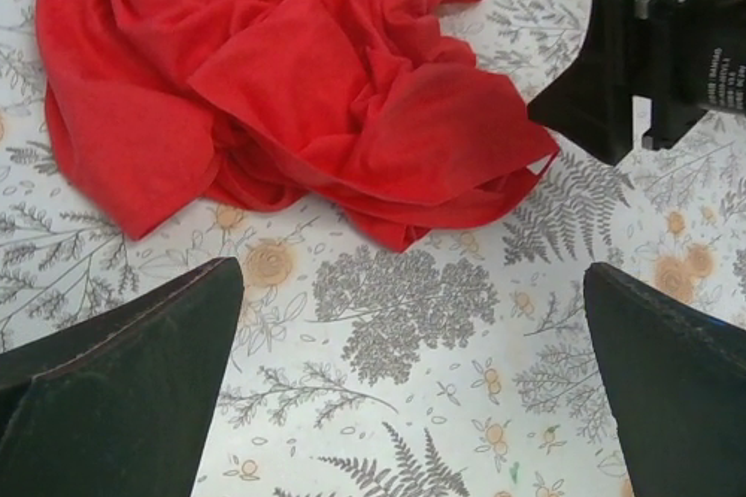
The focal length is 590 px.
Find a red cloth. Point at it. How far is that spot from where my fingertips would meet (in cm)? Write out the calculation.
Where the fingertips would meet: at (411, 273), depth ≈ 14.9 cm
Red cloth: at (246, 54), depth ≈ 33.0 cm
Ahead = object depth - fingertip depth = 33.0 - 14.9 = 18.1 cm
Right of the fingertips ≈ -9.5 cm
Down from the fingertips ≈ -10.2 cm
Distance = √(ahead² + right² + down²) = √(18.1² + (-9.5)² + (-10.2)²) = 22.8 cm
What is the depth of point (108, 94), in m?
0.316
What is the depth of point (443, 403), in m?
0.374
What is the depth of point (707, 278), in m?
0.505
